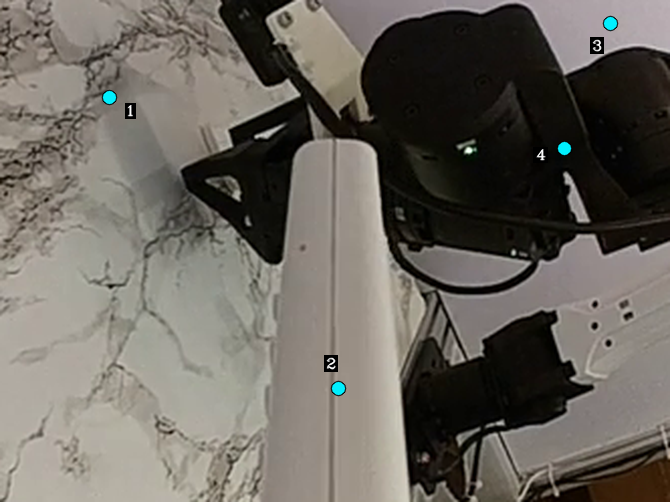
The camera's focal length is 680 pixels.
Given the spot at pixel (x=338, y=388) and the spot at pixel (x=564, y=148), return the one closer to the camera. spot at pixel (x=338, y=388)
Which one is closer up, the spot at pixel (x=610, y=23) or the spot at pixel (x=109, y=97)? spot at pixel (x=109, y=97)
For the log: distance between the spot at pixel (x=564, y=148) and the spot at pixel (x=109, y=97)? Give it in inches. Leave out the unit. 9.4
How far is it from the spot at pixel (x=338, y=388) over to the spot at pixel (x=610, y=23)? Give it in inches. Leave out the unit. 28.2
